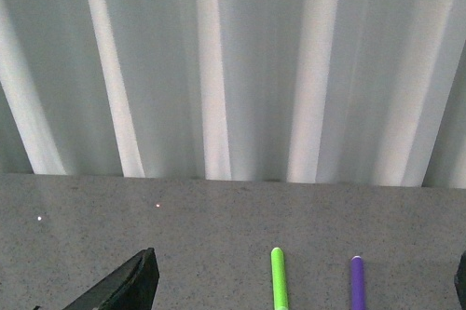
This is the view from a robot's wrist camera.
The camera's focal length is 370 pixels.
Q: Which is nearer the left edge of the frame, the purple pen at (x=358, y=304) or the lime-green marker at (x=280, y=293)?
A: The lime-green marker.
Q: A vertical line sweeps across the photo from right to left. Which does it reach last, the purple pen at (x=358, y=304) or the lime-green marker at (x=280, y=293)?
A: The lime-green marker.
